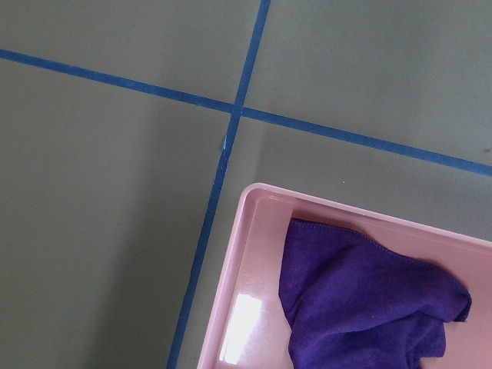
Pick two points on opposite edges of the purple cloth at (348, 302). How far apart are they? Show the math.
Physical size ≈ 16.5 cm
Endpoints: (279, 290), (448, 321)
Size in pixels = sqrt((448 - 279)^2 + (321 - 290)^2) = 172 px
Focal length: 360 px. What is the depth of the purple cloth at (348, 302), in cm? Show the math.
Distance = focal length * physical size / size in pixels = 360 * 16.5 / 172 = 34.5 cm
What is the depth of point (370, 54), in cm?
37.7
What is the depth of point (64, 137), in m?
0.396
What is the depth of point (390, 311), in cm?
32.3
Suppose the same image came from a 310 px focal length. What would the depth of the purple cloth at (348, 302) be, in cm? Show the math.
Distance = focal length * physical size / size in pixels = 310 * 16.5 / 172 = 29.7 cm
